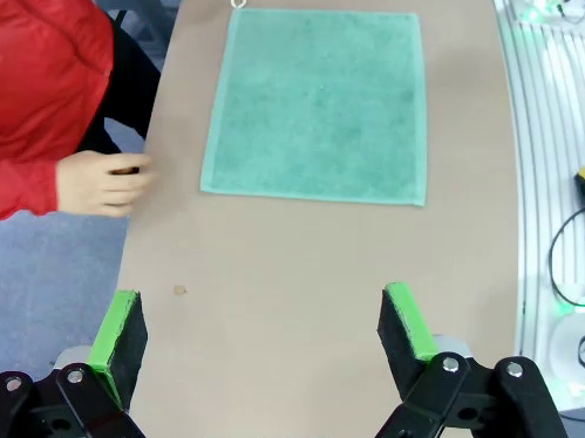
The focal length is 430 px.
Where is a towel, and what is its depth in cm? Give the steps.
Position in the image: (324, 104)
Edge pixels: (213, 100), (426, 110)
Size in the image = sqrt((426 - 213)^2 + (110 - 100)^2) = 213 px
Real size: about 34.4 cm
Distance = focal length * real size / size in the image = 430 * 34.4 / 213 = 69.4 cm
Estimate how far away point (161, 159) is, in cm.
66.7
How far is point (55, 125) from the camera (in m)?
0.66
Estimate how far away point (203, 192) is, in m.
0.64
